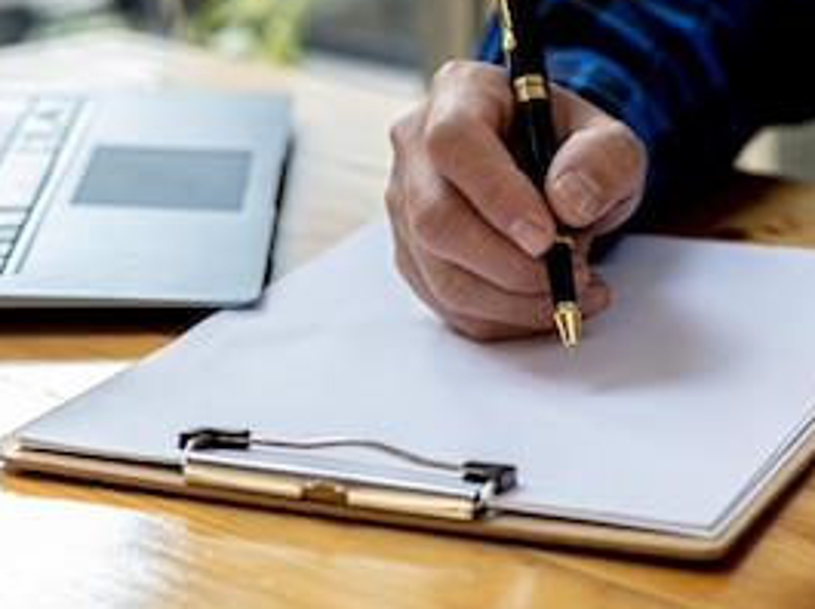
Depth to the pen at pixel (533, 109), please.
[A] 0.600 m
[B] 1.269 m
B
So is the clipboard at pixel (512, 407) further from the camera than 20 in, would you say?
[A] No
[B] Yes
B
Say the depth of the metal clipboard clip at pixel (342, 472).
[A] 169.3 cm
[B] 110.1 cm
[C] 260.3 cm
B
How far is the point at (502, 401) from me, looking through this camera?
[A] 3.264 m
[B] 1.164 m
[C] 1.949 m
B
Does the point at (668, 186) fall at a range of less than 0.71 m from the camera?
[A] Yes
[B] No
B
